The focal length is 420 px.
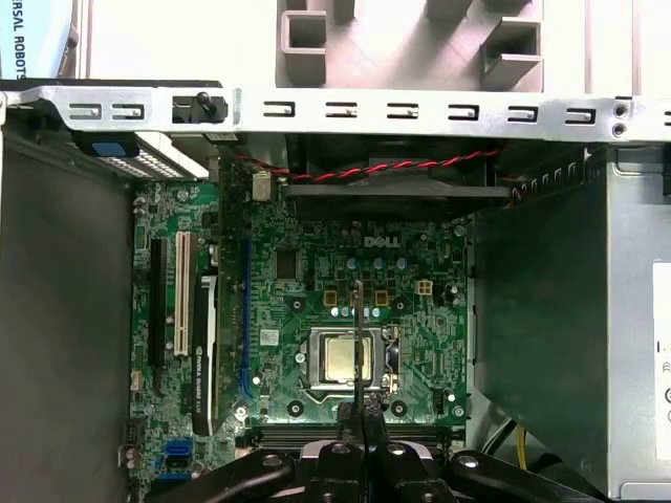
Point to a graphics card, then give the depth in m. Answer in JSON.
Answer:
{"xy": [201, 367], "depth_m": 0.230}

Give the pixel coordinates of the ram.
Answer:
[356,335]

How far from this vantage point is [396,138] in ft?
0.51

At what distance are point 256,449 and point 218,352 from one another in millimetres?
107

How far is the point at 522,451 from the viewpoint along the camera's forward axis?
0.28 meters

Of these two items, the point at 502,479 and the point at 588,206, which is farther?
the point at 588,206

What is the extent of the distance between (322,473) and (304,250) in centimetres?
21.2

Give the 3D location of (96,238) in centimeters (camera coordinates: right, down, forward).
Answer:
(-14.8, -1.2, 25.7)

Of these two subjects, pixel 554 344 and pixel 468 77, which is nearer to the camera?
pixel 554 344

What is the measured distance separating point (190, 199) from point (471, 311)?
225 mm

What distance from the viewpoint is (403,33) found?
1.039 ft

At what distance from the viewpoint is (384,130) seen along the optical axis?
14.8 centimetres

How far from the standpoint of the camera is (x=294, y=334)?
0.991 feet

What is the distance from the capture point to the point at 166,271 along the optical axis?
11.70 inches

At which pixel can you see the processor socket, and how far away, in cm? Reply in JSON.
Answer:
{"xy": [345, 359], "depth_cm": 29.6}

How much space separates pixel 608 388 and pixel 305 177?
0.479ft

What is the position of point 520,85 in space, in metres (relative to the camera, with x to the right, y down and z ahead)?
(0.144, -0.133, 0.319)

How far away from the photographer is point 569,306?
0.19 m

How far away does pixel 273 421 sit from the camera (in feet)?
0.98
